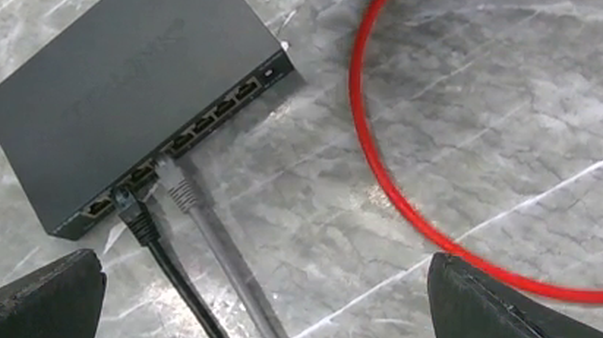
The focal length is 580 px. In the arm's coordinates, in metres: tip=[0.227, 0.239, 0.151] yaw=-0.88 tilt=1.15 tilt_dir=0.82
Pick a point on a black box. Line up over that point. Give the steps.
Black box: at (173, 51)
Where the gripper would land: (355, 304)
Error right in the picture ≈ -0.089 m
Error up in the picture ≈ 0.132 m
Picture right, in the arm's axes = (cos(yaw), sin(yaw)) = (cos(-0.88), sin(-0.88)) = (0.637, -0.771)
Picture up, in the arm's axes = (-sin(yaw), cos(yaw)) = (0.771, 0.637)
Move = error right × picture right + error up × picture up = -0.089 × (0.637, -0.771) + 0.132 × (0.771, 0.637) = (0.045, 0.153) m
Goal = tip + move = (0.227, 0.239) + (0.045, 0.153) = (0.272, 0.392) m
Distance to move = √(0.045² + 0.153²) = 0.159 m
Lined up to begin with (within 0.02 m)? 0.159 ≥ 0.02, so no
